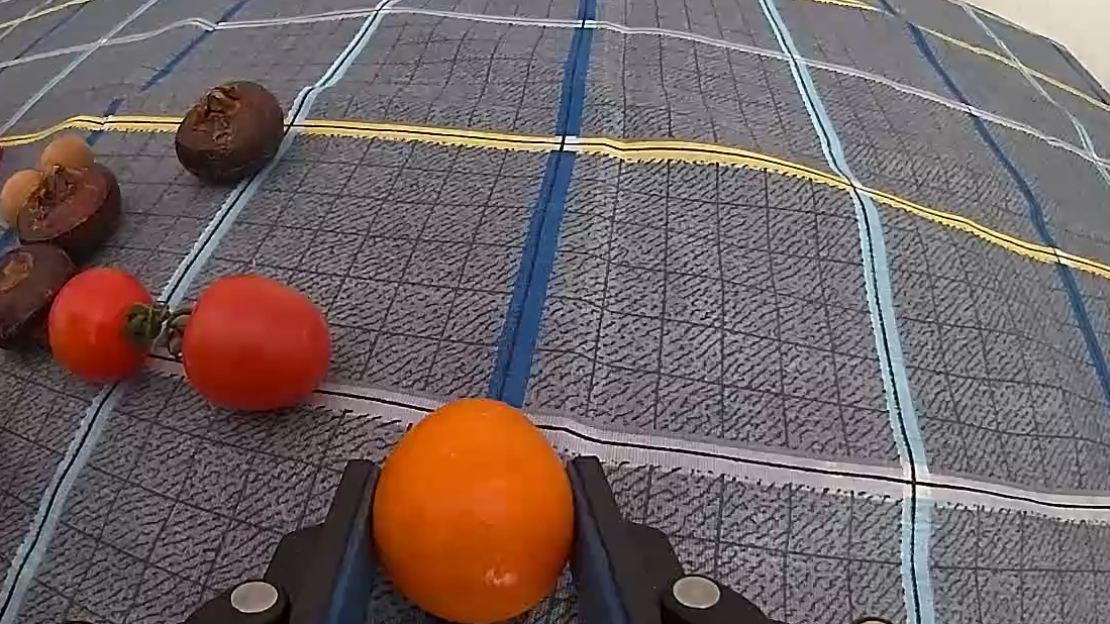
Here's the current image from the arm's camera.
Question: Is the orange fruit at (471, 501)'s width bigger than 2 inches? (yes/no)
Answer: no

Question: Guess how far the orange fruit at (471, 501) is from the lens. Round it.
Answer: I'd estimate 9 centimetres.

